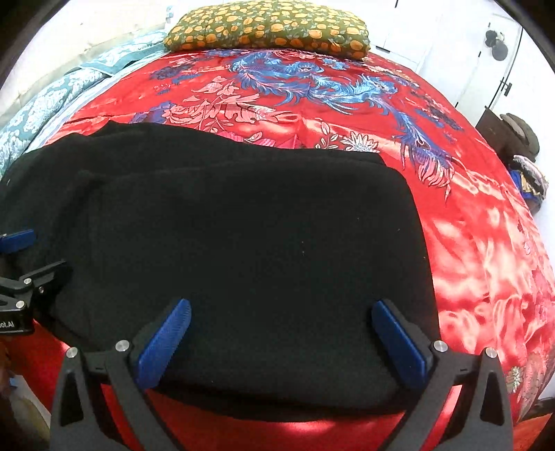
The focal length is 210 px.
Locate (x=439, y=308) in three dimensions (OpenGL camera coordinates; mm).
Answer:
(121, -54, -123)

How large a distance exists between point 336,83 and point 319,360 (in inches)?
18.57

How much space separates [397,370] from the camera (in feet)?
0.225

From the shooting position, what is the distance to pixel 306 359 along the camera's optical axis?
0.084 metres

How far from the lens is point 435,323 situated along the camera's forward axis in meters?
0.092

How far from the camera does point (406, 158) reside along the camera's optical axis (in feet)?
0.733

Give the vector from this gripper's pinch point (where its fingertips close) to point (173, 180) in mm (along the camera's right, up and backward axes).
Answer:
(-79, 78, -8)

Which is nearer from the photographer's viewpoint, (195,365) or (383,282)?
(195,365)

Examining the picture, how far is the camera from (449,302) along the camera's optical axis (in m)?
0.125

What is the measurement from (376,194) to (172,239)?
13.1 cm

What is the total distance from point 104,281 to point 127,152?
0.433 ft

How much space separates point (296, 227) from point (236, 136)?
0.502ft

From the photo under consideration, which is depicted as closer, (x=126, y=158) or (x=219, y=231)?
(x=219, y=231)

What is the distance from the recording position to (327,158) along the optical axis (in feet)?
0.450

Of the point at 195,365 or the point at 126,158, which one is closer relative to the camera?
the point at 195,365

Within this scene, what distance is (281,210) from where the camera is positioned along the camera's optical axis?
12.4 cm

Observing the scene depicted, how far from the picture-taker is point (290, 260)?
11.2 centimetres

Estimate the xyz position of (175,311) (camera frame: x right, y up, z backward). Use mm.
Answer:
(-48, -34, -85)

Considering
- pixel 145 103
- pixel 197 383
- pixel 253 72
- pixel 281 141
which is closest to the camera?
pixel 197 383

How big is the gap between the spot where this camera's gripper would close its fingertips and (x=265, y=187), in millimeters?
68

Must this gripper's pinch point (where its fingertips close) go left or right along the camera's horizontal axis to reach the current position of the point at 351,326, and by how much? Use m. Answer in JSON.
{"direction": "right", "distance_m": 0.034}

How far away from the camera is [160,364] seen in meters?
0.063

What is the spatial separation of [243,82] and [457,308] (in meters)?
0.451

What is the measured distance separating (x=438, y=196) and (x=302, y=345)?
22.5 cm

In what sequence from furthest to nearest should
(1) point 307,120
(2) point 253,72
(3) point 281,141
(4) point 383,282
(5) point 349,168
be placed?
1. (2) point 253,72
2. (1) point 307,120
3. (3) point 281,141
4. (5) point 349,168
5. (4) point 383,282

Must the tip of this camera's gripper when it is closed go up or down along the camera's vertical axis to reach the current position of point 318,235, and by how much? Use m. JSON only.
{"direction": "up", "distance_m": 0.038}

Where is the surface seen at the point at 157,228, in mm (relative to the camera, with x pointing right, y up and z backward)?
(-79, 6, -121)
